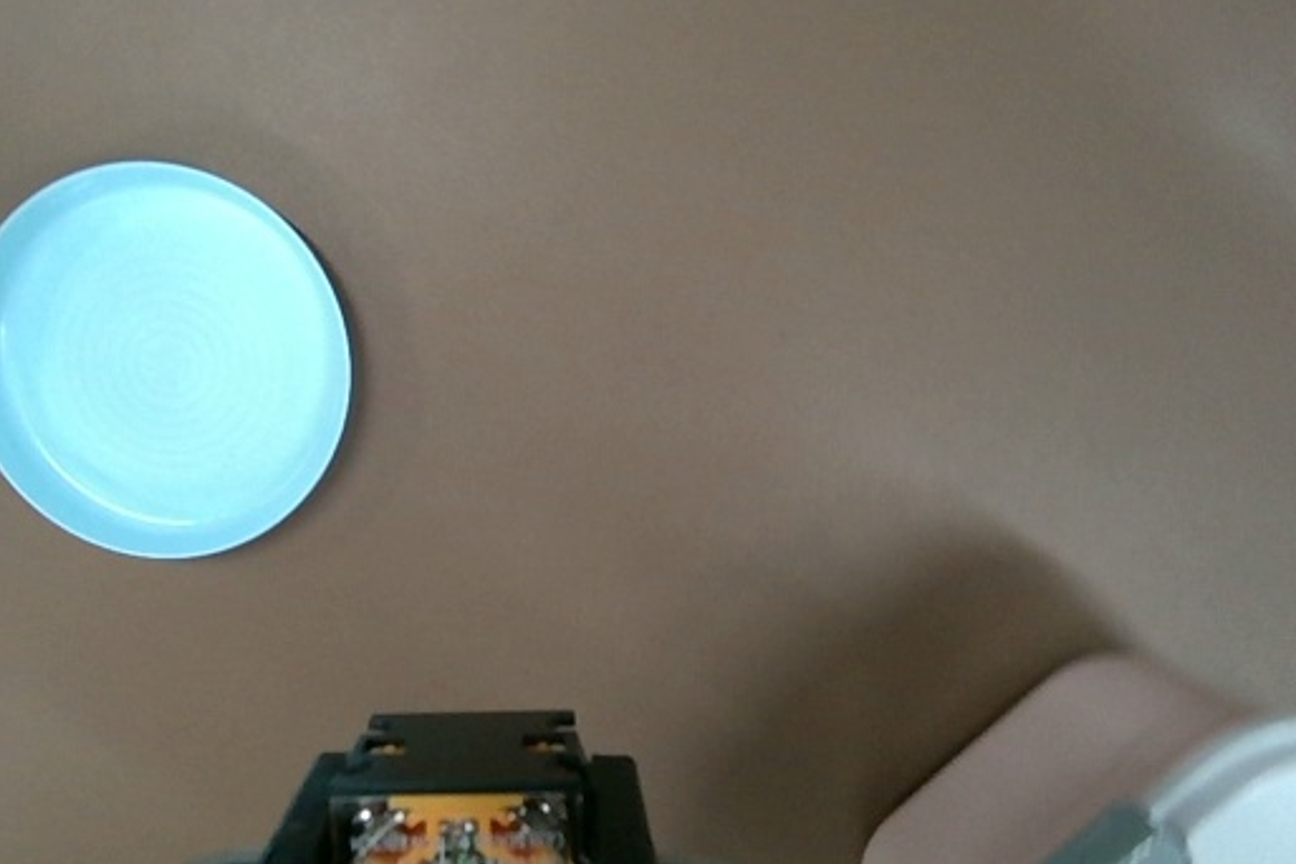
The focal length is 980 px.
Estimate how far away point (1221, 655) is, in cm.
49.3
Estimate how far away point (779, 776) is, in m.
0.510
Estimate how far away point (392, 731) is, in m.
0.157
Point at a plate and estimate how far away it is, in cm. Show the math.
Pixel: (157, 349)
Edges: (155, 162), (155, 557)
Apparent size = 557 - 162 = 395 px
Real size ≈ 18.7 cm
Distance = focal length · real size / apparent size = 980 · 18.7 / 395 = 46.4 cm
